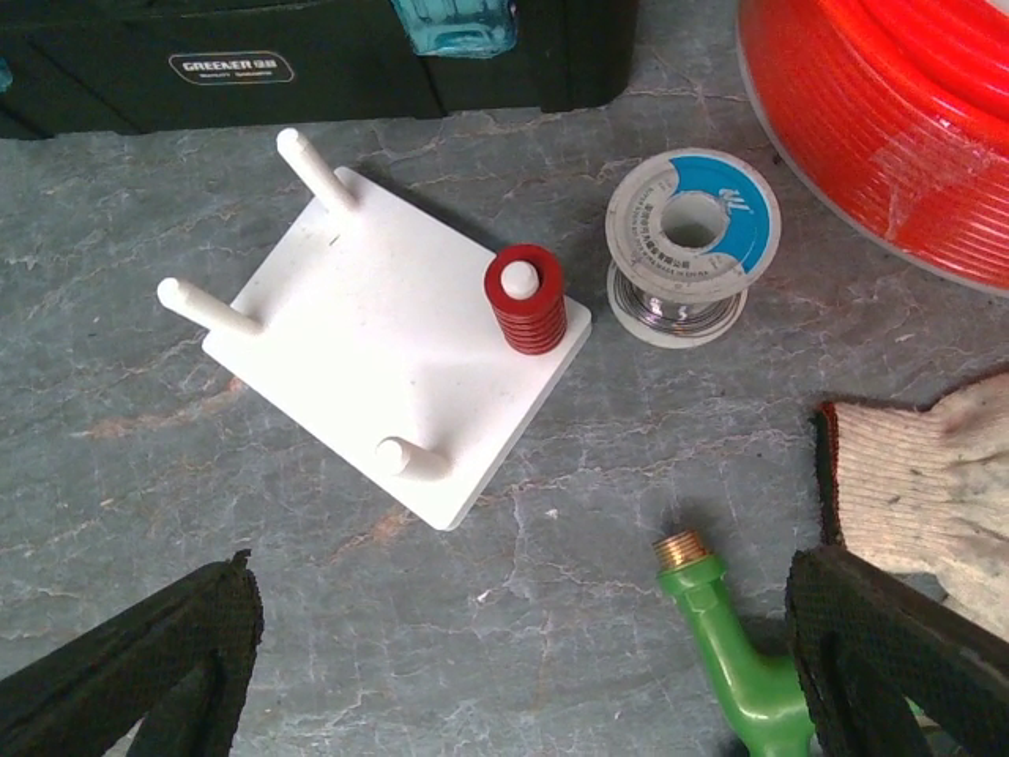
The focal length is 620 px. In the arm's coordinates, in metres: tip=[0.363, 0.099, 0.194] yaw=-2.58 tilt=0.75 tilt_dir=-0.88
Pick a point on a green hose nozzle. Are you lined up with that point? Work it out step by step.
Green hose nozzle: at (762, 701)
Where the gripper would land, going straight down: (562, 563)
Offset right in the image ≈ 0.073 m
Offset up in the image ≈ -0.048 m
Image right, in the arm's axes = (cos(yaw), sin(yaw)) = (cos(-2.58), sin(-2.58)) = (-0.846, -0.533)
Image up, in the arm's axes = (-sin(yaw), cos(yaw)) = (0.533, -0.846)
Move = offset right × image right + offset up × image up = 0.073 × (-0.846, -0.533) + (-0.048) × (0.533, -0.846) = (-0.087, 0.002) m
Target = tip + move = (0.363, 0.099) + (-0.087, 0.002) = (0.276, 0.101) m
Length of the move = √((-0.087)² + 0.002²) = 0.087 m
Lined up (within 0.02 m)? 0.087 ≥ 0.02, so no
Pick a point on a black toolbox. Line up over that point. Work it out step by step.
Black toolbox: at (131, 67)
Where the gripper would land, going straight down: (562, 563)
Offset right in the image ≈ -0.198 m
Offset up in the image ≈ 0.231 m
Image right, in the arm's axes = (cos(yaw), sin(yaw)) = (cos(-2.58), sin(-2.58)) = (-0.846, -0.533)
Image up, in the arm's axes = (-sin(yaw), cos(yaw)) = (0.533, -0.846)
Move = offset right × image right + offset up × image up = -0.198 × (-0.846, -0.533) + 0.231 × (0.533, -0.846) = (0.291, -0.090) m
Target = tip + move = (0.363, 0.099) + (0.291, -0.090) = (0.654, 0.009) m
Length of the move = √(0.291² + (-0.090)²) = 0.305 m
Lined up to begin with (within 0.02 m)? 0.305 ≥ 0.02, so no
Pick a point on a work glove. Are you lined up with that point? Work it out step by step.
Work glove: at (912, 481)
Where the gripper would land, going straight down: (562, 563)
Offset right in the image ≈ 0.142 m
Offset up in the image ≈ 0.031 m
Image right, in the arm's axes = (cos(yaw), sin(yaw)) = (cos(-2.58), sin(-2.58)) = (-0.846, -0.533)
Image up, in the arm's axes = (-sin(yaw), cos(yaw)) = (0.533, -0.846)
Move = offset right × image right + offset up × image up = 0.142 × (-0.846, -0.533) + 0.031 × (0.533, -0.846) = (-0.104, -0.102) m
Target = tip + move = (0.363, 0.099) + (-0.104, -0.102) = (0.259, -0.003) m
Length of the move = √((-0.104)² + (-0.102)²) = 0.146 m
Lined up (within 0.02 m)? 0.146 ≥ 0.02, so no
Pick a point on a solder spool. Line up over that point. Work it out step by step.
Solder spool: at (691, 216)
Where the gripper would land, going straight down: (562, 563)
Offset right in the image ≈ 0.056 m
Offset up in the image ≈ 0.129 m
Image right, in the arm's axes = (cos(yaw), sin(yaw)) = (cos(-2.58), sin(-2.58)) = (-0.846, -0.533)
Image up, in the arm's axes = (-sin(yaw), cos(yaw)) = (0.533, -0.846)
Move = offset right × image right + offset up × image up = 0.056 × (-0.846, -0.533) + 0.129 × (0.533, -0.846) = (0.021, -0.139) m
Target = tip + move = (0.363, 0.099) + (0.021, -0.139) = (0.384, -0.040) m
Length of the move = √(0.021² + (-0.139)²) = 0.141 m
Lined up to begin with (within 0.02 m)? 0.141 ≥ 0.02, so no
